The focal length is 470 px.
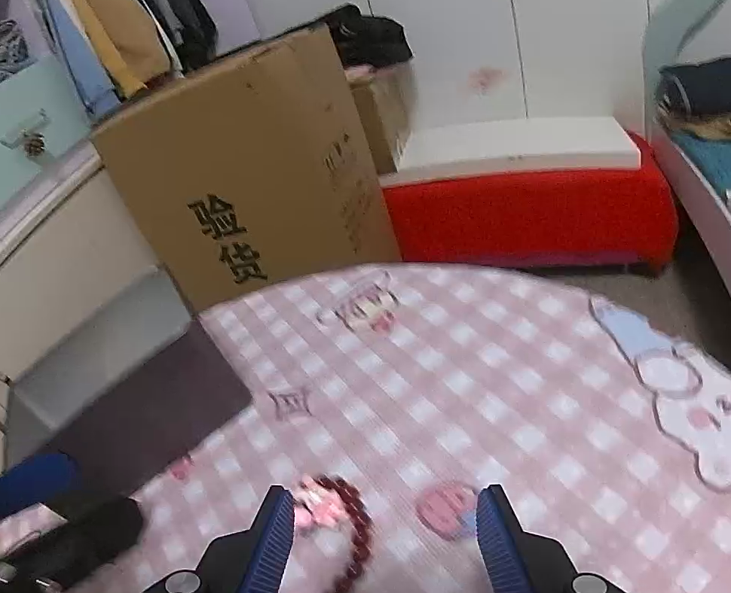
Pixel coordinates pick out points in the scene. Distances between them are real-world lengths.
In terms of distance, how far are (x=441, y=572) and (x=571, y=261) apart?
120.0cm

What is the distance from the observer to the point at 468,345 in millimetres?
248

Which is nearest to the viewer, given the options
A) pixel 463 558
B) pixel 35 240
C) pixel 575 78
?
pixel 463 558

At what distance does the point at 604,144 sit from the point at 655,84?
1.109 feet

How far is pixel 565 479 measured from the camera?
0.174 m

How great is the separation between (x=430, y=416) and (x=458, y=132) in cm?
126.8

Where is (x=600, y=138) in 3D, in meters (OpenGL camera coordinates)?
(0.618, 0.453, -1.102)

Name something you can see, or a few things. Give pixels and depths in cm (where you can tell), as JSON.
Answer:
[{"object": "red bench", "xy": [535, 208], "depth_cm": 113.3}, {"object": "bracelet", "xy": [335, 550]}, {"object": "cardboard box", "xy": [249, 177], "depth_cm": 82.4}]

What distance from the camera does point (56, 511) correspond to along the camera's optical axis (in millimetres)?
206

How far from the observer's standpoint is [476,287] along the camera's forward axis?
0.928 ft

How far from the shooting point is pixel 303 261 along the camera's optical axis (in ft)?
3.096

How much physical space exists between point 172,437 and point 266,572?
0.177m

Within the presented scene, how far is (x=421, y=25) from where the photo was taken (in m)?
1.208

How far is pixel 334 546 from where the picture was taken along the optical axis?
0.181 meters

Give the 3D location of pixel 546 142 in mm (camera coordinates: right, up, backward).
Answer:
(472, 429, -1139)

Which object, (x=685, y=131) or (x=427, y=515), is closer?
(x=427, y=515)

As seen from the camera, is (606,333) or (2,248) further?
(2,248)

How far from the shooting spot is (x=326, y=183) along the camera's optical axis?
843mm
